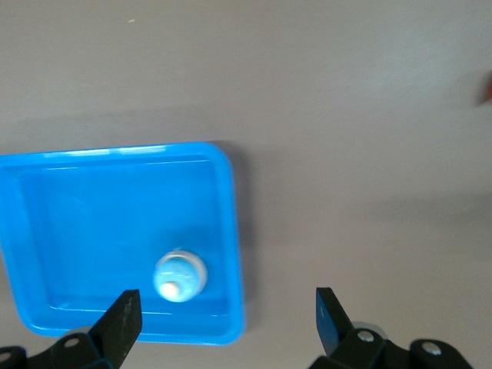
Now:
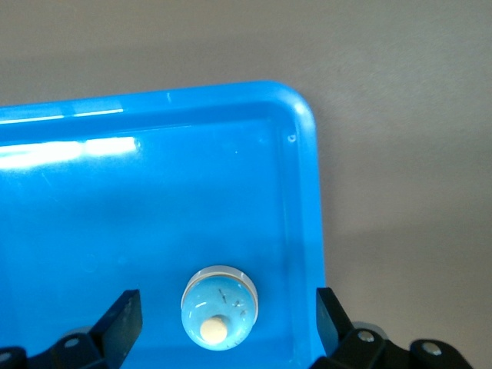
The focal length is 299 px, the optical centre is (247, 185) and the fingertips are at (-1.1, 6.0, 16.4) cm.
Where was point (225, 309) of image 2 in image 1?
[177, 278]
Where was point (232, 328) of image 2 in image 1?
[181, 290]
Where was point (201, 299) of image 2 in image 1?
[164, 270]
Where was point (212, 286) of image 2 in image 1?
[172, 263]
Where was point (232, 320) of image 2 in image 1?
[181, 285]
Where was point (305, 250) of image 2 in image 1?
[226, 240]
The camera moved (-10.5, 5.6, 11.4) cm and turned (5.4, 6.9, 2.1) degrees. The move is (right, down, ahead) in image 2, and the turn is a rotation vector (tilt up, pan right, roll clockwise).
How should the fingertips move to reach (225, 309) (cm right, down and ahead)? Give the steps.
Match in image 1: (177, 278)
Lens distortion: small
With the camera's turn undone = (177, 278) rotated by (-5.4, -6.9, -2.1) degrees = (139, 318)
Disparity in x = 139 − 225 = -86 px
Pixels from centre = 139 − 247 = -108 px
Depth = (focal length × move right − pixels from centre × move ahead) ÷ disparity = (299 × (-10.5) − (-108) × 11.4) ÷ (-86) = (-3139.5 − (-1231.2)) ÷ (-86) = -1908.3 ÷ (-86) = 22.2 cm
Right of the camera = (x − centre x) × depth ÷ focal length = (225 − 247) × 22.2 ÷ 299 = -1.6 cm
Down from the camera = (y − centre y) × depth ÷ focal length = (309 − 185) × 22.2 ÷ 299 = 9.2 cm
Offset = (right, down, depth) − fingertips = (-1.6, 9.2, 22.2) − (-1.1, 6.0, 16.4) = (-0.5, 3.2, 5.8) cm
If I closed now, would that point be between the fingertips? no
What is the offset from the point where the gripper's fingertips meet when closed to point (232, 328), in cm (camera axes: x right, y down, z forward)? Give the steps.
Match in image 1: (181, 290)
Lens distortion: small
With the camera's turn undone = (181, 290) rotated by (-5.4, -6.9, -2.1) degrees = (143, 331)
Disparity in x = 143 − 232 = -89 px
Pixels from centre = 143 − 247 = -104 px
Depth = (focal length × move right − pixels from centre × move ahead) ÷ disparity = (299 × (-10.5) − (-104) × 11.4) ÷ (-89) = (-3139.5 − (-1185.6)) ÷ (-89) = -1953.9 ÷ (-89) = 22.0 cm
Right of the camera = (x − centre x) × depth ÷ focal length = (232 − 247) × 22.0 ÷ 299 = -1.1 cm
Down from the camera = (y − centre y) × depth ÷ focal length = (328 − 185) × 22.0 ÷ 299 = 10.5 cm
Offset = (right, down, depth) − fingertips = (-1.1, 10.5, 22.0) − (-1.1, 6.0, 16.4) = (0.0, 4.5, 5.6) cm
If I closed now, would that point be between the fingertips? no
